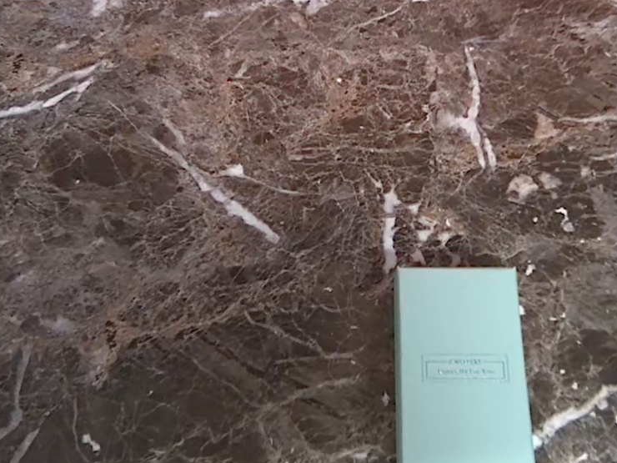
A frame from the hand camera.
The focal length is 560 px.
What's the depth of the surface at (52, 337) in this frame? Tell me briefly. The scene depth at the surface at (52, 337) is 27.2 centimeters.
Can you tell how far the surface at (27, 4) is from the camera? Answer in a sentence. In camera coordinates, the surface at (27, 4) has a depth of 33.6 centimeters.
Give the depth of the surface at (0, 244) relative to the camera. Answer in a sentence. The photo places the surface at (0, 244) at a depth of 28.9 centimeters.
Which sits closer to the camera, the surface at (145, 457) or the surface at (539, 10), in this frame? Answer in a sentence. In the comparison between the surface at (145, 457) and the surface at (539, 10), the closer to the camera is the surface at (145, 457).
